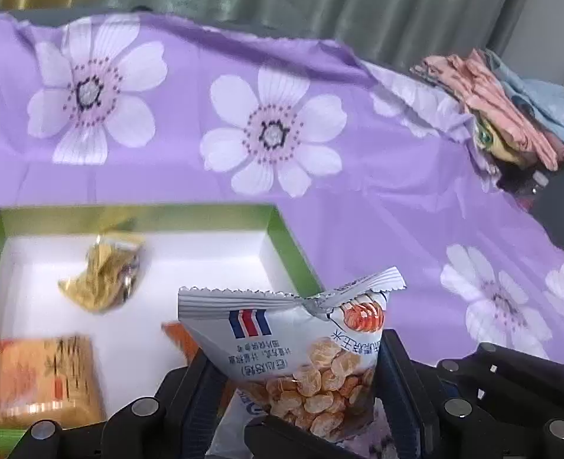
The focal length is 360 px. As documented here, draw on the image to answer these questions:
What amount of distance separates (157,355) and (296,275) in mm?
135

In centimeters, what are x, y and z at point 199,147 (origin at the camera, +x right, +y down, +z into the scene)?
(-12.3, -12.3, 52.8)

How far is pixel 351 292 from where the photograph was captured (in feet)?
0.368

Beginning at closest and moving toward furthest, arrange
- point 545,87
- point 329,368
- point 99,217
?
point 329,368, point 99,217, point 545,87

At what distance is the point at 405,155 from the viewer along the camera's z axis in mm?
596

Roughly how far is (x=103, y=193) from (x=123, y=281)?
0.563 ft

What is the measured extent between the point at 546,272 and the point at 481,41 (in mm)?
998

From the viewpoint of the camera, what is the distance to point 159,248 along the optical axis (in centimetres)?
33.4

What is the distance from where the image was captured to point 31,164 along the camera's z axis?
41.3 centimetres

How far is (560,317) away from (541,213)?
0.274m

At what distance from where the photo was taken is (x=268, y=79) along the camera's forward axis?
21.40 inches

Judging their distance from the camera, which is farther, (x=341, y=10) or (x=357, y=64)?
(x=341, y=10)

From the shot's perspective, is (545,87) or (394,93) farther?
(545,87)

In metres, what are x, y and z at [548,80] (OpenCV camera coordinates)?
(0.970, -0.567, 0.994)

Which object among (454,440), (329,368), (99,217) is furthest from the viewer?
(99,217)

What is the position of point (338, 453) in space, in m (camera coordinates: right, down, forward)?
(0.013, 0.054, 0.076)

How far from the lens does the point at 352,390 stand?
101 mm

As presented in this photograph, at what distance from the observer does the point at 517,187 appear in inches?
28.20

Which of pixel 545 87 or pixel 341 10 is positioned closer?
pixel 545 87

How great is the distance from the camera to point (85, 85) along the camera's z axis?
1.432 ft

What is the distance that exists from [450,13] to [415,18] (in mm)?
156

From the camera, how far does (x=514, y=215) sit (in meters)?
0.683

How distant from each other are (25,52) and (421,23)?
115.6cm
